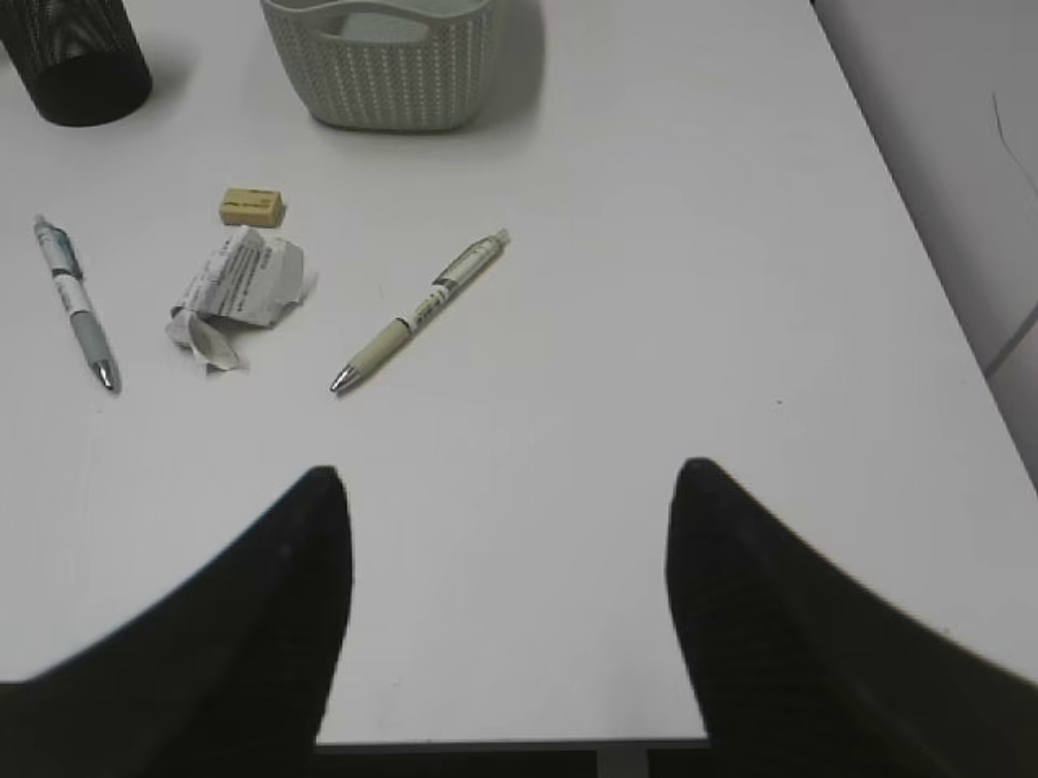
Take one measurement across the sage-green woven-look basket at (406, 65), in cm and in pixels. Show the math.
True size ~ 13.2 cm
Opposite edges: (284, 65), (495, 65)
Size in the image = 495 - 284 = 211 px
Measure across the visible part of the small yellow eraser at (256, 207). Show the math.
True size ~ 3.6 cm
Opposite edges: (221, 205), (284, 210)
Size in the image = sqrt((284 - 221)**2 + (210 - 205)**2) = 63 px
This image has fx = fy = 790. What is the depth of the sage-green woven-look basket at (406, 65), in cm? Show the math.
Depth = focal length * true size / size in the image = 790 * 13.2 / 211 = 49.4 cm
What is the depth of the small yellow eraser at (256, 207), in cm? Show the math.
Depth = focal length * true size / size in the image = 790 * 3.6 / 63 = 45.1 cm
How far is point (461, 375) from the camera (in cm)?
41.3
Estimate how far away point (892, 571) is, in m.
0.354
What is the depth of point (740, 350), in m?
0.429
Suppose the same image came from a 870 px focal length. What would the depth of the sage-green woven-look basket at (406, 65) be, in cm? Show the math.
Depth = focal length * true size / size in the image = 870 * 13.2 / 211 = 54.4 cm
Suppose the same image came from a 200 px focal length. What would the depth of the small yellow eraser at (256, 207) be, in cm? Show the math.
Depth = focal length * true size / size in the image = 200 * 3.6 / 63 = 11.4 cm
